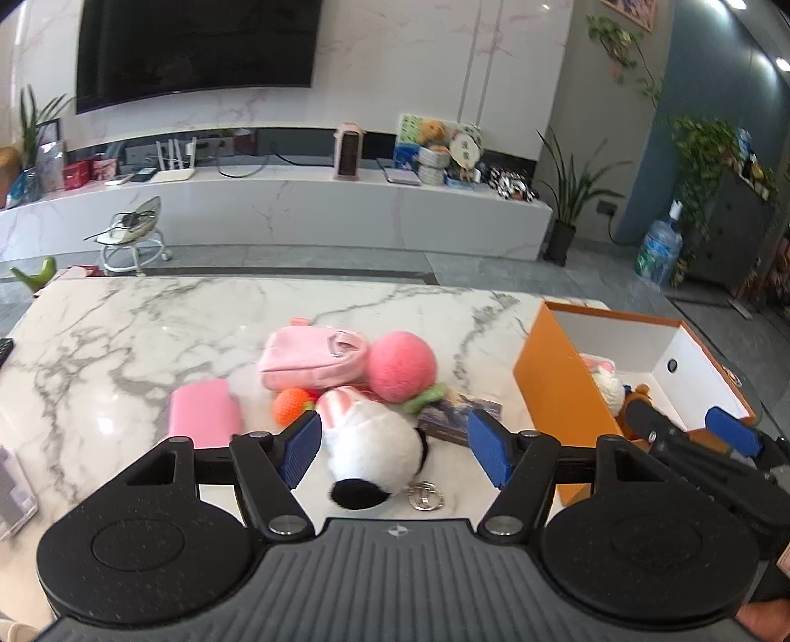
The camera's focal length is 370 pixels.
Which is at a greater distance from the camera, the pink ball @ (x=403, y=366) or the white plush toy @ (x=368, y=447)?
My answer is the pink ball.

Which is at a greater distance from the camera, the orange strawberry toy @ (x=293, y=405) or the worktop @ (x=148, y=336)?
My answer is the worktop.

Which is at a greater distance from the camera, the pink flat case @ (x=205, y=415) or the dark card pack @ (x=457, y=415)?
My answer is the dark card pack.

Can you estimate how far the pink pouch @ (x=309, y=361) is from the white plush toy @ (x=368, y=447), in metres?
Around 0.134 metres, point to point.

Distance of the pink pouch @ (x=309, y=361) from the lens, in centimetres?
Roughly 38.7 centimetres.

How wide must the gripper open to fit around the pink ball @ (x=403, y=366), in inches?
roughly 3.0 inches

